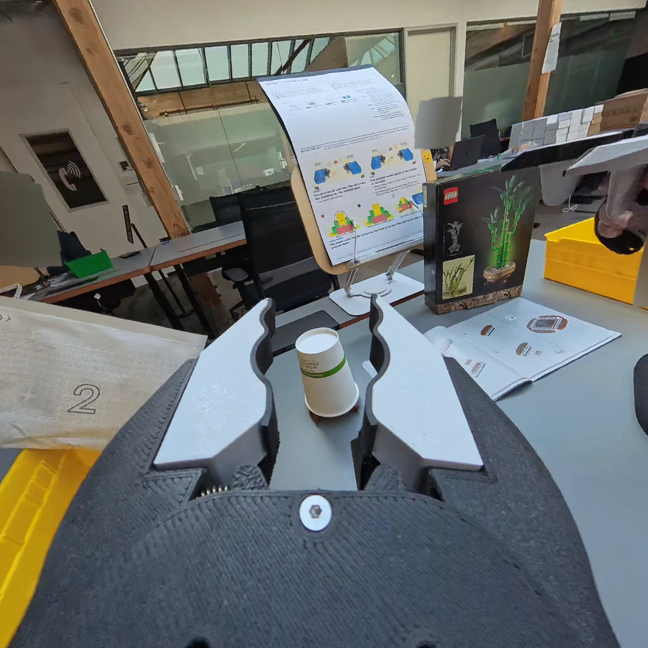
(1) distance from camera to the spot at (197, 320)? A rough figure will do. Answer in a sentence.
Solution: The distance between the lens and the spot at (197, 320) is 265 cm.
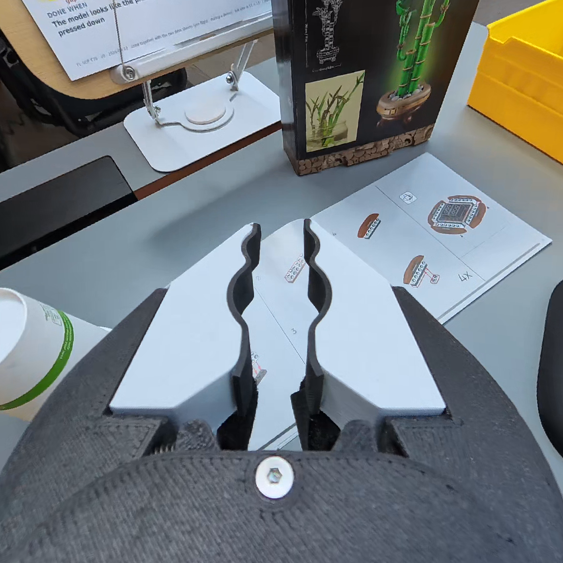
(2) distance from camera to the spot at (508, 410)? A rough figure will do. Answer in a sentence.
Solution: The distance between the lens and the spot at (508, 410) is 7 cm.
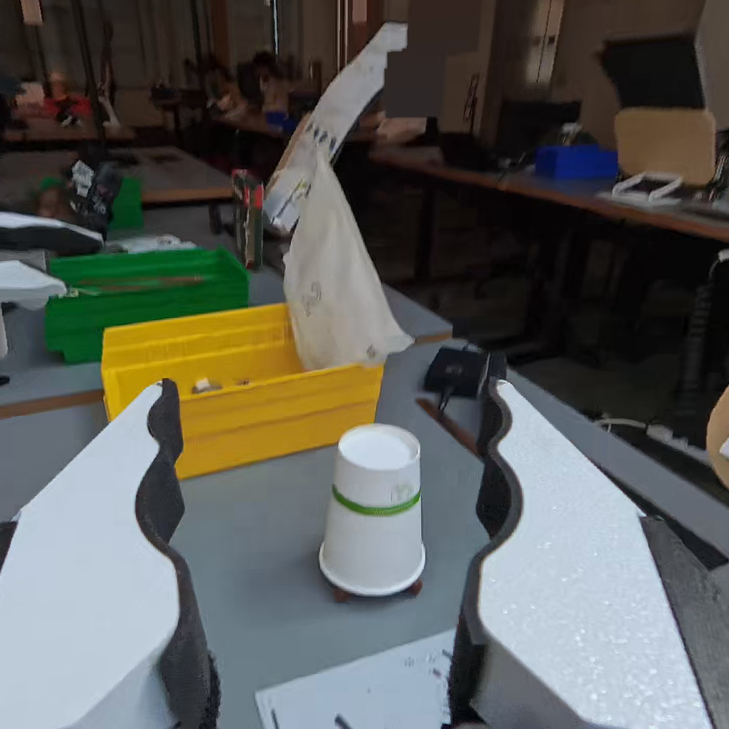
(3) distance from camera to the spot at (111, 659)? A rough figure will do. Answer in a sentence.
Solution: The distance between the lens and the spot at (111, 659) is 6 cm.
